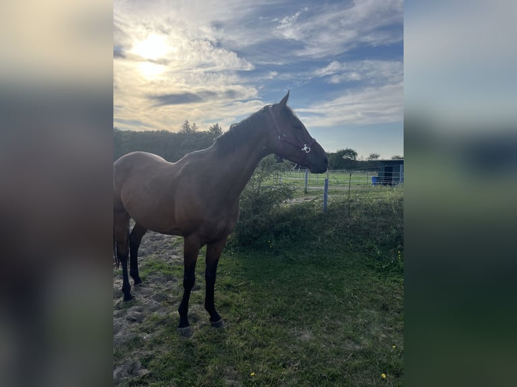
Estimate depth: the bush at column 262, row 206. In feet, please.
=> Roughly 14.9 ft.
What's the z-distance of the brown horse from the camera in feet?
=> Roughly 8.0 ft.
